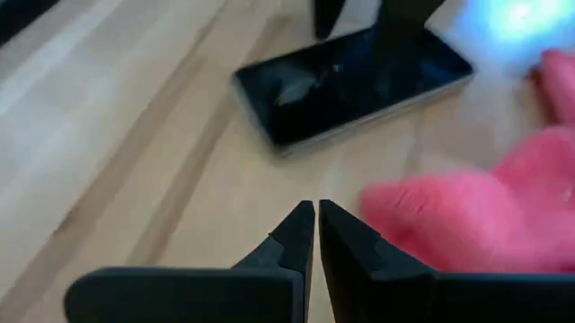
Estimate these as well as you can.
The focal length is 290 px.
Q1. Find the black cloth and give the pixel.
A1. I don't see a black cloth.

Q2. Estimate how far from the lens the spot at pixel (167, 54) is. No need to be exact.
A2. 22 centimeters.

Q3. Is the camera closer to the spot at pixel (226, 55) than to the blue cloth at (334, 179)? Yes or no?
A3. This image doesn't seem to have a blue cloth in it.

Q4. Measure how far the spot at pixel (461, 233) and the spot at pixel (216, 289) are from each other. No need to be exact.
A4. 12 centimeters.

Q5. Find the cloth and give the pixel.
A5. (476, 215)

